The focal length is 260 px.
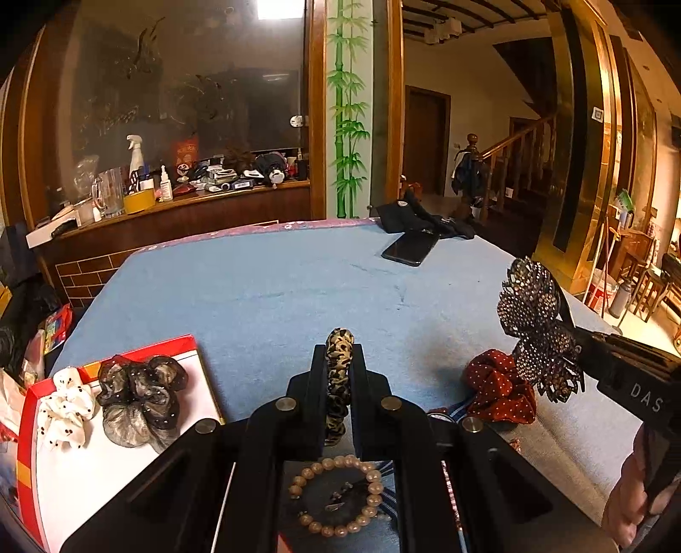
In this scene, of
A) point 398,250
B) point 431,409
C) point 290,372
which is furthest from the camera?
point 398,250

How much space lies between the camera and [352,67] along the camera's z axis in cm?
68.4

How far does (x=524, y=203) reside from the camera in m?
2.352

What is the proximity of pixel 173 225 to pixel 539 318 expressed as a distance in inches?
32.59

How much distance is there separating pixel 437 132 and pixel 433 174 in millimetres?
817

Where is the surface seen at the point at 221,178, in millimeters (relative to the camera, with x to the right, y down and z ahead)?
(-350, -319, 682)

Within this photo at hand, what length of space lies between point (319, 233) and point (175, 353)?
1.370 feet

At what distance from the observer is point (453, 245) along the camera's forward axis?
0.551 metres

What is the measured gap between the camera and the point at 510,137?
2.228 meters

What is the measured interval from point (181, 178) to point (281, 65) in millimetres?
513

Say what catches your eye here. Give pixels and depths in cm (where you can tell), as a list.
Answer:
- sparkly flower clip (536, 323): 11.4 cm
- white dotted scrunchie (64, 406)
- red dotted scrunchie (496, 387): 18.6 cm
- beaded bracelet (336, 496)
- red-rimmed white box (128, 460)
- cluttered wooden counter (179, 200): 62.7 cm

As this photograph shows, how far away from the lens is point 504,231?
2.347 meters

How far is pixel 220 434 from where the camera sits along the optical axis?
66 millimetres

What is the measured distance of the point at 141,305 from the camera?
33.3 centimetres

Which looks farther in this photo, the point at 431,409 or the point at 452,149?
the point at 452,149

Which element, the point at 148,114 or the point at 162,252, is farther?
the point at 148,114

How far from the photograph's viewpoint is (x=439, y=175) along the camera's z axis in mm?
4368

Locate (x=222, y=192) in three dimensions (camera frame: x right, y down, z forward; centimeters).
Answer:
(-33.1, -26.2, 66.1)
